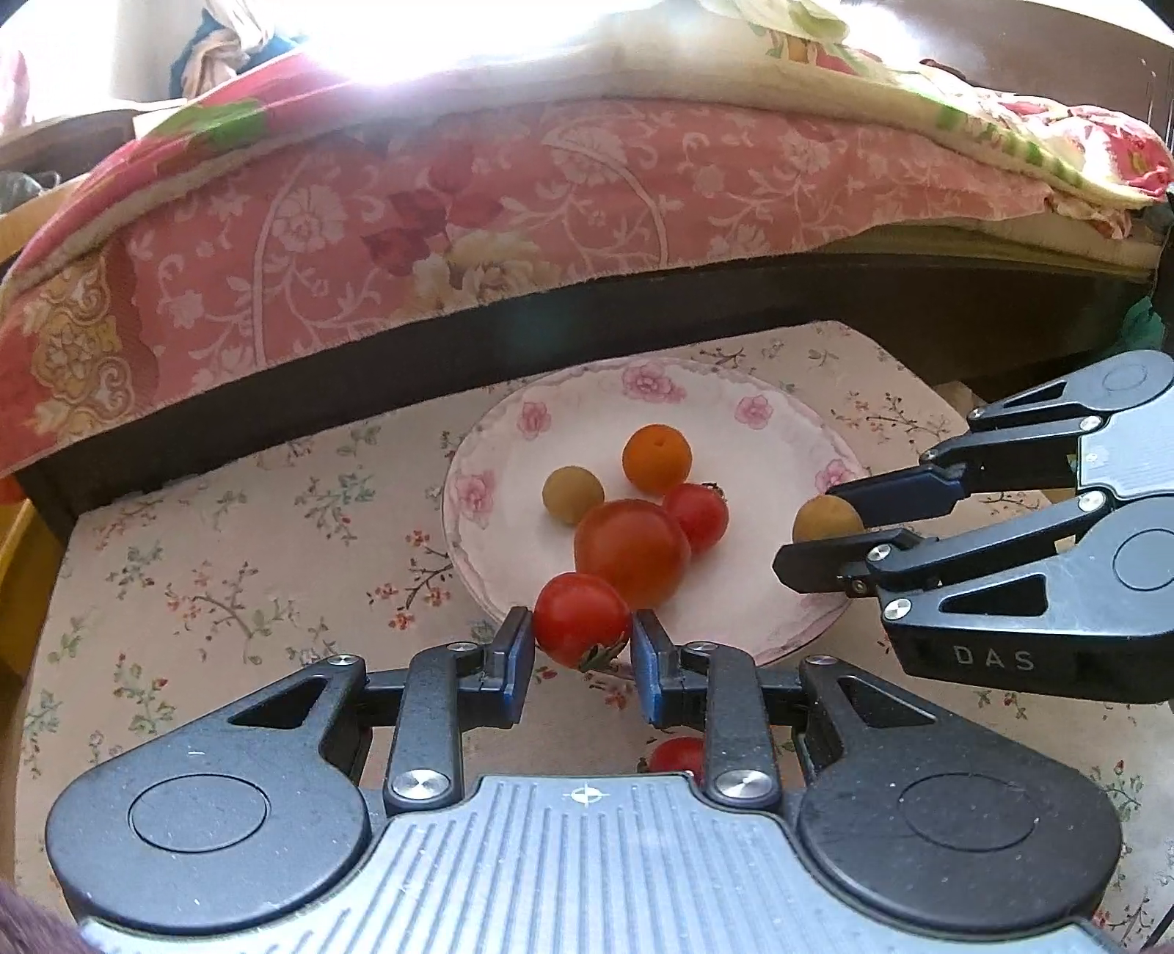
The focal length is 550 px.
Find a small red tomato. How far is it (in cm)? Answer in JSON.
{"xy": [580, 624], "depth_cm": 14.4}
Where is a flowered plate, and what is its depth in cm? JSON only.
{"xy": [764, 445], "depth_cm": 26.7}
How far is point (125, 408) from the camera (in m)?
0.237
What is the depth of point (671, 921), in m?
0.036
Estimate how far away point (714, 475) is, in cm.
26.3
